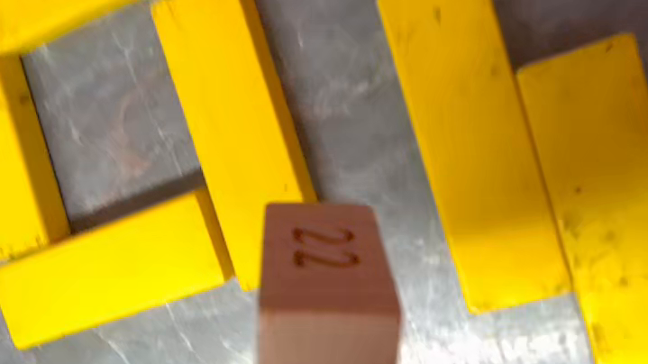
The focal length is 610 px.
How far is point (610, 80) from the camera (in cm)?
16.0
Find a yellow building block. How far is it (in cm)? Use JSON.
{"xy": [583, 91], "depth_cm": 16.2}
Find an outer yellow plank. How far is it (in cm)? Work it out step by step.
Location: (144, 260)
Edges: (96, 229), (128, 315)
Apparent size = sqrt((128 - 96)^2 + (315 - 229)^2) = 92 px
Physical size: about 3.0 cm
Depth = focal length * physical size / apparent size = 610 * 3.0 / 92 = 19.9 cm
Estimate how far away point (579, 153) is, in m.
0.165
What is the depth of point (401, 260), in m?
0.196
